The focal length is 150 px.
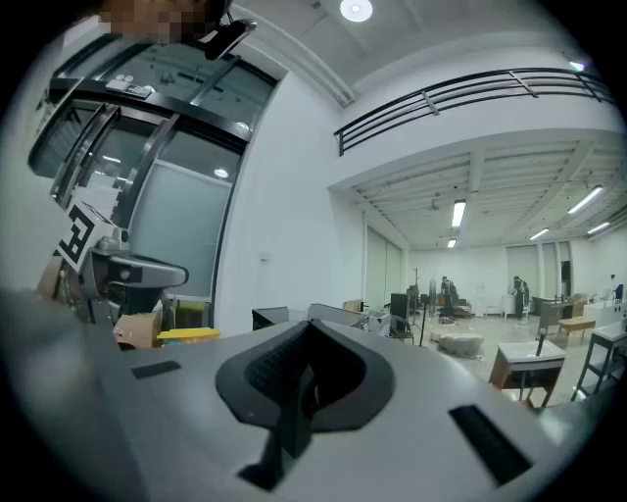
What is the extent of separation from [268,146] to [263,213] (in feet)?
2.729

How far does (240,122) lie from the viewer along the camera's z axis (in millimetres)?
1493

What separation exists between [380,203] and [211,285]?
3.264 metres

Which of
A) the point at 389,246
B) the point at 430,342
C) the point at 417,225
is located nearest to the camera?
the point at 430,342

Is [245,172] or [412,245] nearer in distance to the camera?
[245,172]

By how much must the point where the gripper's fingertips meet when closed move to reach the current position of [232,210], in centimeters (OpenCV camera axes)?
(-74.8, -41.1, 111.5)

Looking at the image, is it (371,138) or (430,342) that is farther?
(430,342)

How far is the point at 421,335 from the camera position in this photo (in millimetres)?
2288

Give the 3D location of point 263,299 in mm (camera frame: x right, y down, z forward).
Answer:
(-507, 486, 1346)

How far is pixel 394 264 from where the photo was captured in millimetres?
4808

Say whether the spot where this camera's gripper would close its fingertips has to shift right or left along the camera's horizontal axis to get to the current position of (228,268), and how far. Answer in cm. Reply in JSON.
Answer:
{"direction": "left", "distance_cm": 73.0}

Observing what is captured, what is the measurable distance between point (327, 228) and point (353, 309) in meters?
1.434

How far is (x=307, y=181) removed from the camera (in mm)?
1859

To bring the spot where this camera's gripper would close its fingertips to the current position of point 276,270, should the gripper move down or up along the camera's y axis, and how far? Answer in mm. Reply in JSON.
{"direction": "down", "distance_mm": 159}

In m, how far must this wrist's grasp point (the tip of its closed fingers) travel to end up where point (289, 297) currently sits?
1.552

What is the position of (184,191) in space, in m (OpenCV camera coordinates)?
(-1.324, -0.587, 1.149)

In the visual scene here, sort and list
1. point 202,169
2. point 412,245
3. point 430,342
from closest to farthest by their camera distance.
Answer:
point 202,169 < point 430,342 < point 412,245

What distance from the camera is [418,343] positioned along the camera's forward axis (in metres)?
2.457

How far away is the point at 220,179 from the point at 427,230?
525.4 cm

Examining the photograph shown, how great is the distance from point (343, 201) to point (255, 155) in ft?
5.172

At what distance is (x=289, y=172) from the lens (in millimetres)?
1659

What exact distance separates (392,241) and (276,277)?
4416 millimetres

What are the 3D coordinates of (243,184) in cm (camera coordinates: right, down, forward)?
(-68.8, -62.0, 126.6)

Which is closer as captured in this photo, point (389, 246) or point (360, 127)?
point (360, 127)

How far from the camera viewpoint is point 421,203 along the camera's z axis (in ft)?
8.606

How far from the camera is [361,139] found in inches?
79.78

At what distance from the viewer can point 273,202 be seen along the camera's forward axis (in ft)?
4.903
